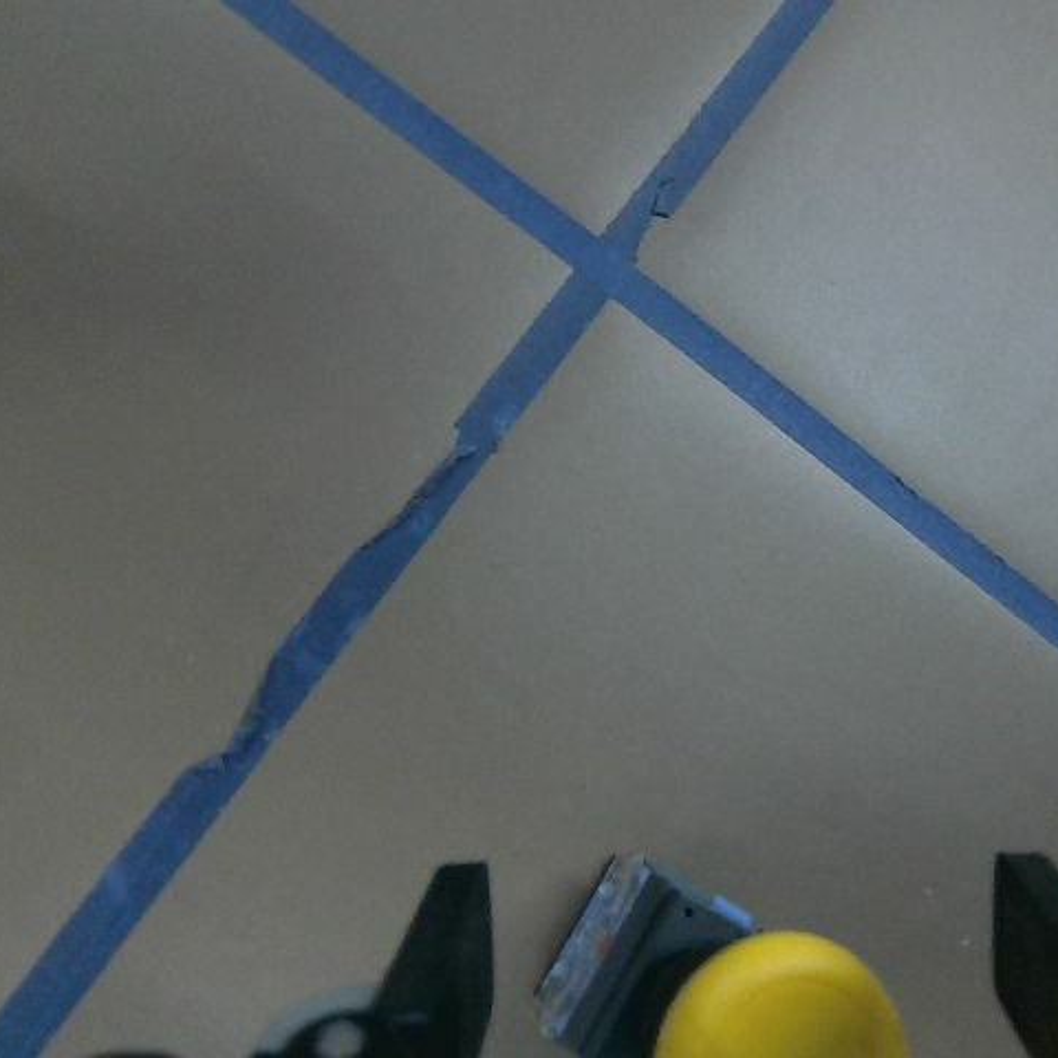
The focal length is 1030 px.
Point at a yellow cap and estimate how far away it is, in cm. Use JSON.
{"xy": [776, 992], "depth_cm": 14.8}
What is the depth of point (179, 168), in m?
0.21
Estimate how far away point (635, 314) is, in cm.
23.5
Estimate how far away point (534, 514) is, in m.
0.22
